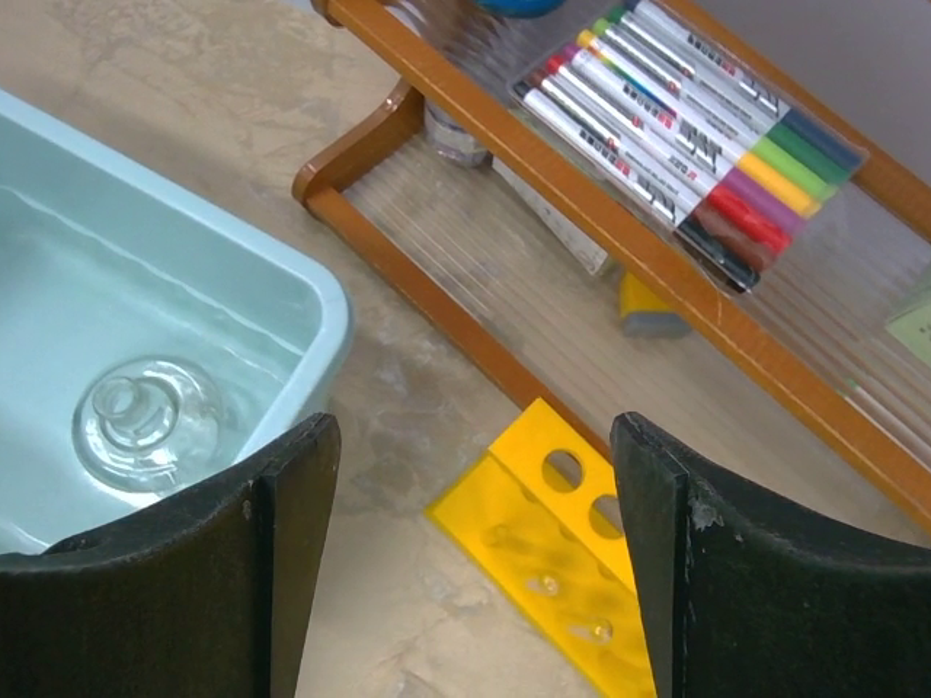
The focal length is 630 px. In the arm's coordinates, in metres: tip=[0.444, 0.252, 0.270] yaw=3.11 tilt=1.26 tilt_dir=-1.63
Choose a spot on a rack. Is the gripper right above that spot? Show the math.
Rack: pixel (518, 311)
Where the gripper would land: (442, 528)
Error right in the picture ~ 0.048 m
Error up in the picture ~ 0.144 m
Picture right, in the arm's axes = (cos(yaw), sin(yaw)) = (cos(3.11), sin(3.11)) = (-1.000, 0.032)
Picture up, in the arm's axes = (-sin(yaw), cos(yaw)) = (-0.032, -1.000)
Move = error right * picture right + error up * picture up = 0.048 * (-1.000, 0.032) + 0.144 * (-0.032, -1.000) = (-0.053, -0.142) m
Target = tip + move = (0.444, 0.252) + (-0.053, -0.142) = (0.391, 0.110) m
Distance to move = sqrt((-0.053)**2 + (-0.142)**2) = 0.152 m
Lined up (within 0.02 m)? 0.152 >= 0.02, so no
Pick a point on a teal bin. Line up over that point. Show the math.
Teal bin: pixel (47, 268)
Where the gripper would land: (442, 528)
Error right in the picture ~ -0.262 m
Error up in the picture ~ 0.161 m
Picture right, in the arm's axes = (cos(yaw), sin(yaw)) = (cos(3.11), sin(3.11)) = (-1.000, 0.032)
Picture up, in the arm's axes = (-sin(yaw), cos(yaw)) = (-0.032, -1.000)
Move = error right * picture right + error up * picture up = -0.262 * (-1.000, 0.032) + 0.161 * (-0.032, -1.000) = (0.257, -0.169) m
Target = tip + move = (0.444, 0.252) + (0.257, -0.169) = (0.701, 0.083) m
Distance to move = sqrt(0.257**2 + (-0.169)**2) = 0.308 m
Already lined up (within 0.02 m)? 0.308 >= 0.02, so no
